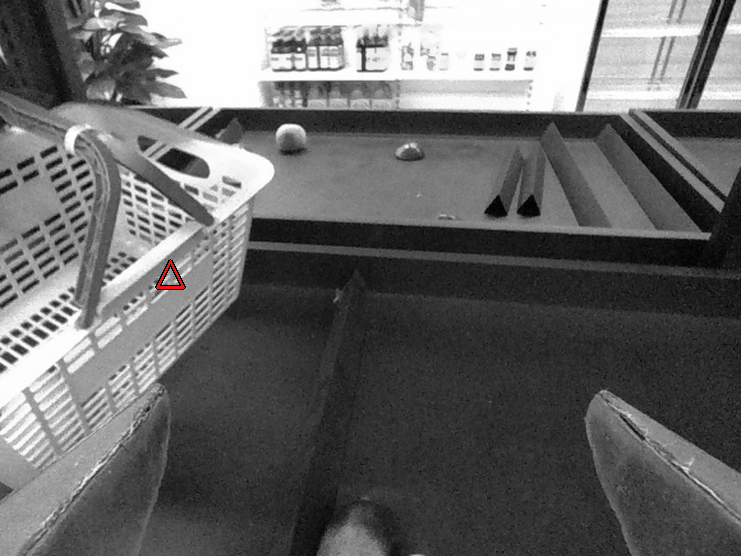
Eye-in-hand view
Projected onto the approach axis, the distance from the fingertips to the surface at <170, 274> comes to twelve inches.
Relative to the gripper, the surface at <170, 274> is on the left.
